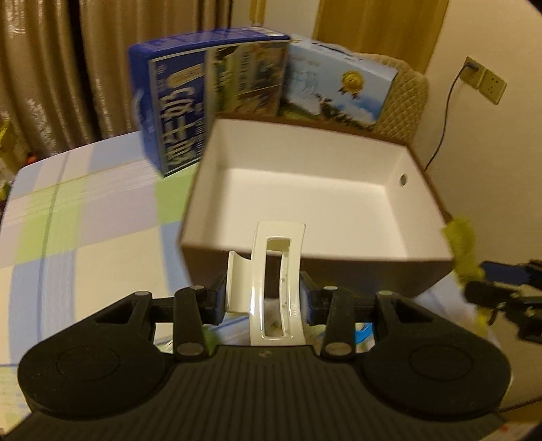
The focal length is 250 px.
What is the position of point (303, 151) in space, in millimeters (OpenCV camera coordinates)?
(67, -110, 427)

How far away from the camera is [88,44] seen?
0.801 metres

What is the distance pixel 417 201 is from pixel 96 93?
1484mm

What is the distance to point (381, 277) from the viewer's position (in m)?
0.261

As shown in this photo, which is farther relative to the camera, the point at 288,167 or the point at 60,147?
the point at 60,147

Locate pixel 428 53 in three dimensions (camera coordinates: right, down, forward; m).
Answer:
(0.580, -0.574, 0.614)

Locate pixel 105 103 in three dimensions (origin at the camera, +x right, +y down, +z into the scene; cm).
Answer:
(-88.4, -61.6, 109.6)

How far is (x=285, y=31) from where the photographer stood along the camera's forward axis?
2.007ft

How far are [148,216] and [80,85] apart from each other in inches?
48.24

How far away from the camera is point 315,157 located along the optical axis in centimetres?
43.5

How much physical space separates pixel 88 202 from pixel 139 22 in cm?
107.2

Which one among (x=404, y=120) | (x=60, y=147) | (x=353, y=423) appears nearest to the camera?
(x=353, y=423)

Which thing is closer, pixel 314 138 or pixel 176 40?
pixel 176 40

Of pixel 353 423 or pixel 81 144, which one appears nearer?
pixel 353 423

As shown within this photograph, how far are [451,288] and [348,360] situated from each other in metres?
0.432

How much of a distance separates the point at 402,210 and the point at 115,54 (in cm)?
143.4

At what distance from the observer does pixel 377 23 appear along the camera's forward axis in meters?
0.495

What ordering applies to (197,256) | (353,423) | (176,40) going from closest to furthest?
1. (353,423)
2. (197,256)
3. (176,40)

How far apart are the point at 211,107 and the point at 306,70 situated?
218 mm

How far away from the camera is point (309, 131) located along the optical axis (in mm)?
392

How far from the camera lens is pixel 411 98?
0.681 meters

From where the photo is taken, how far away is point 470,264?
14.3 centimetres

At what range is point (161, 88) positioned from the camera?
0.301m
